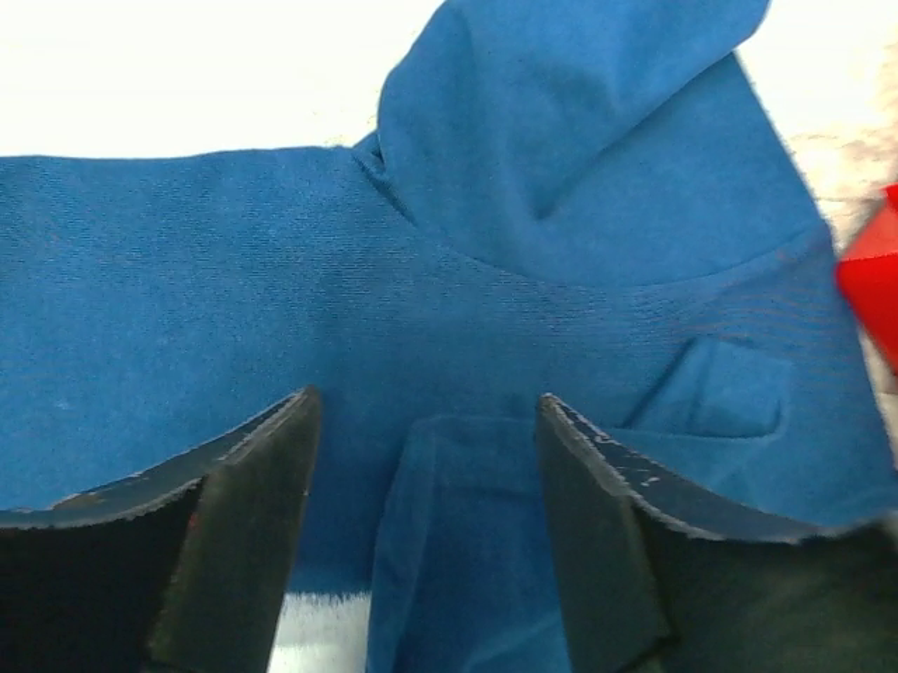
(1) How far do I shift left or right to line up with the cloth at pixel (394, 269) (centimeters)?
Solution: left by 1
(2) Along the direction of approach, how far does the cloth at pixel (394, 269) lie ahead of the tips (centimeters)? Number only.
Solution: 4
